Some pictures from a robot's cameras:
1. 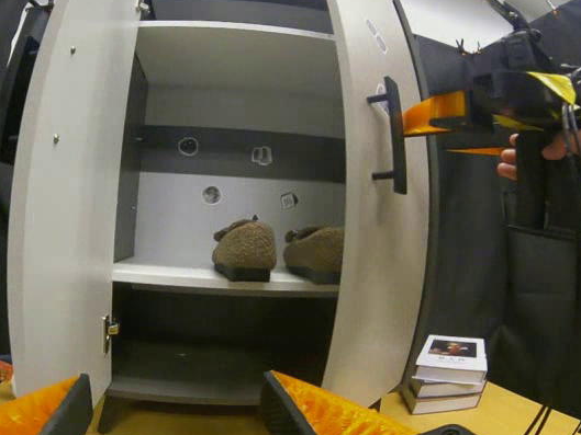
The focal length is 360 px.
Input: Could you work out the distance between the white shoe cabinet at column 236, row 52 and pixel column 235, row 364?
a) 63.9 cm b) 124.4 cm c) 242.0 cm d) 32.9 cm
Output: a) 63.9 cm
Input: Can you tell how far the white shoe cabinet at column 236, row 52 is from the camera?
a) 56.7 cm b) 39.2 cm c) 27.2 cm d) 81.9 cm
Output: a) 56.7 cm
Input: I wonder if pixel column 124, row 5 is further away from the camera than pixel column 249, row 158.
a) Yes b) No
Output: b) No
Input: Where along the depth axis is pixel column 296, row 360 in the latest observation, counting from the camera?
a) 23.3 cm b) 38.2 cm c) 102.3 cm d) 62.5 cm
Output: d) 62.5 cm
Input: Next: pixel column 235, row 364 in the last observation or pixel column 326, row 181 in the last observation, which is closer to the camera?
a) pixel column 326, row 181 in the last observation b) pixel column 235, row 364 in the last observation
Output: b) pixel column 235, row 364 in the last observation
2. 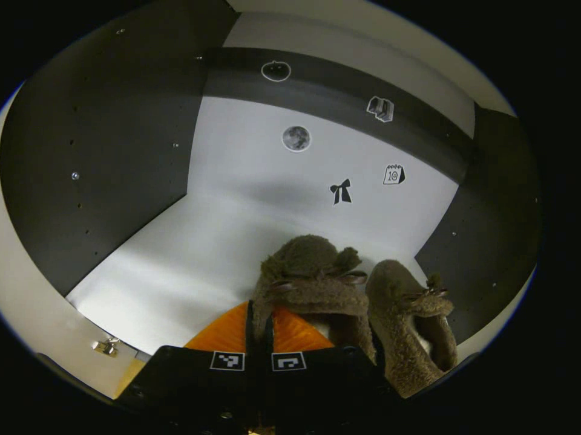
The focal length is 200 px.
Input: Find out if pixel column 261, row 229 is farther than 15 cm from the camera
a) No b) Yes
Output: b) Yes
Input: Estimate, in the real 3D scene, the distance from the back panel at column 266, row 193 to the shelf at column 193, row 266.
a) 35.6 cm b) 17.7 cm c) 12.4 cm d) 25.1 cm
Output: b) 17.7 cm
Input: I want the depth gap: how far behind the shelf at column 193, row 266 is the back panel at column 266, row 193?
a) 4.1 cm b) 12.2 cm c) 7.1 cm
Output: b) 12.2 cm
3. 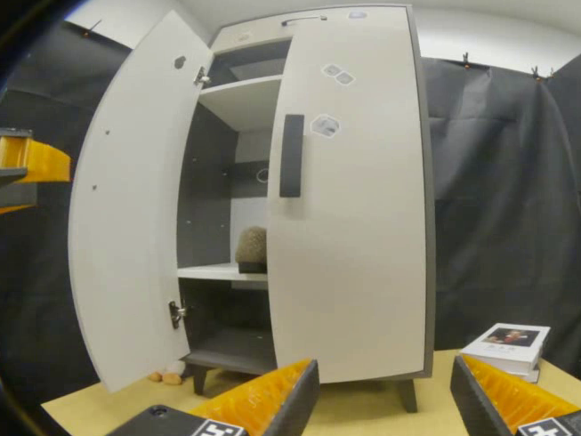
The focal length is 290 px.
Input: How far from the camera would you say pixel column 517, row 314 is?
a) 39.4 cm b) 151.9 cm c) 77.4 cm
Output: c) 77.4 cm
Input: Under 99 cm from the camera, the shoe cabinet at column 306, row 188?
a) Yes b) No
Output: a) Yes
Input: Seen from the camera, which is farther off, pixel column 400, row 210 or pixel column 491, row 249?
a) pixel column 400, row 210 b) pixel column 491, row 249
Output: b) pixel column 491, row 249
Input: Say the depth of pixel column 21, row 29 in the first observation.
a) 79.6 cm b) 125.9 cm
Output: a) 79.6 cm
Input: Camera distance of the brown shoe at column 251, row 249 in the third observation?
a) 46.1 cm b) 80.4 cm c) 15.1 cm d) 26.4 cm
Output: a) 46.1 cm
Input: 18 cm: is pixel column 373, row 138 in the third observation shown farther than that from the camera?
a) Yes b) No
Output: a) Yes
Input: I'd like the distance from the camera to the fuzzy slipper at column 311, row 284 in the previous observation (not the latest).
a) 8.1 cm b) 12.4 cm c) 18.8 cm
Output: b) 12.4 cm
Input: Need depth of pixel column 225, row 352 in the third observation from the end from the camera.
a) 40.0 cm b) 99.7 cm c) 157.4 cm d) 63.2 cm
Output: d) 63.2 cm
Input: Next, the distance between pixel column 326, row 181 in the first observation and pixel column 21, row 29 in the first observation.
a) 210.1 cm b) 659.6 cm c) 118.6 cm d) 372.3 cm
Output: c) 118.6 cm
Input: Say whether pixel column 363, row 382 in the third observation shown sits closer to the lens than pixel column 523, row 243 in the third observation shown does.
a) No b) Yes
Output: b) Yes
